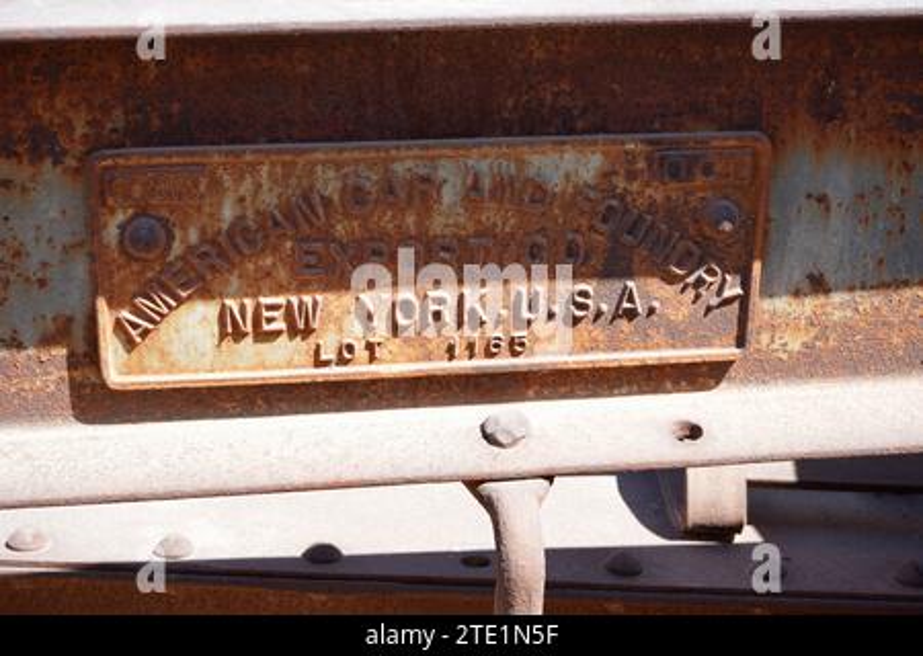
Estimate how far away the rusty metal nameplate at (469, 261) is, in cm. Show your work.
Opposite edges: (93, 266), (764, 240)
Actual size ≈ 36.1 cm
Size in pixels = √((764 - 93)² + (266 - 240)²) = 672 px
Focal length ≈ 2350 px
Depth = focal length × actual size / size in pixels = 2350 × 36.1 / 672 = 126.2 cm
